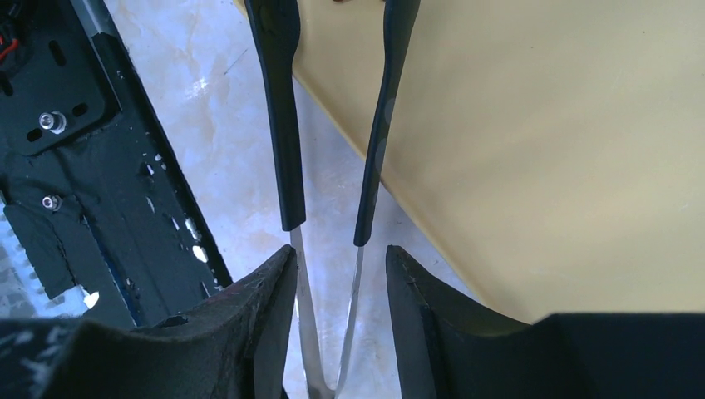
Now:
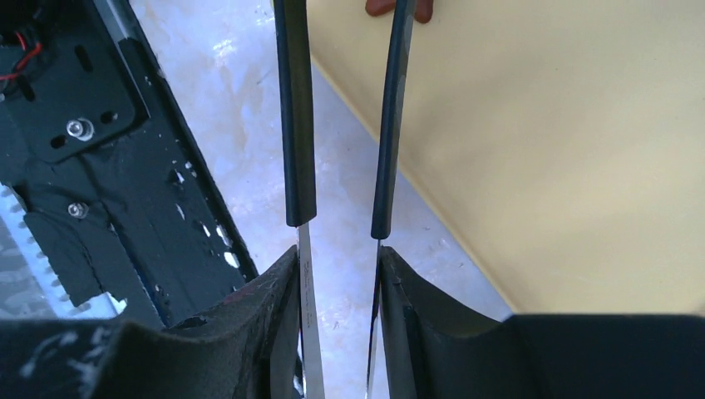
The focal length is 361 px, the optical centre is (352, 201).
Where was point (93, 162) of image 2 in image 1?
[68, 155]
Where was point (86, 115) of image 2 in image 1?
[59, 109]
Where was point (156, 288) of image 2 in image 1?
[127, 282]
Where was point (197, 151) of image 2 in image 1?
[167, 144]
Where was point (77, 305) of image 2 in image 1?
[52, 298]
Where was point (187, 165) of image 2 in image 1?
[157, 158]
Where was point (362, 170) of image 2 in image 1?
[329, 161]
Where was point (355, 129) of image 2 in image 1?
[322, 118]
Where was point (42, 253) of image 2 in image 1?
[21, 246]
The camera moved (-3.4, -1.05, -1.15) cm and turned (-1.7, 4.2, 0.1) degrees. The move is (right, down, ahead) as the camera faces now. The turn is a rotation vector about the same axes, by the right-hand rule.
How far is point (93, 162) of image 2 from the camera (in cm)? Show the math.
In image 1: (68, 155)
Lens distortion: small
Corrected for the turn = (68, 155) rotated by (1.7, -4.2, -0.1) degrees = (21, 141)
Parallax in x = 21 − 93 = -72 px
Pixels from centre = 21 − 352 = -331 px
Depth = (focal length × move right − pixels from centre × move ahead) ÷ parallax = (361 × (-3.4) − (-331) × (-1.15)) ÷ (-72) = (-1227.4 − 380.65) ÷ (-72) = -1608.05 ÷ (-72) = 22.3 cm
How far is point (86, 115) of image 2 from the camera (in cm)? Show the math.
In image 1: (59, 109)
Lens distortion: small
Corrected for the turn = (59, 109) rotated by (1.7, -4.2, -0.1) degrees = (9, 92)
Parallax in x = 9 − 86 = -77 px
Pixels from centre = 9 − 352 = -343 px
Depth = (focal length × move right − pixels from centre × move ahead) ÷ parallax = (361 × (-3.4) − (-343) × (-1.15)) ÷ (-77) = (-1227.4 − 394.45) ÷ (-77) = -1621.85 ÷ (-77) = 21.1 cm
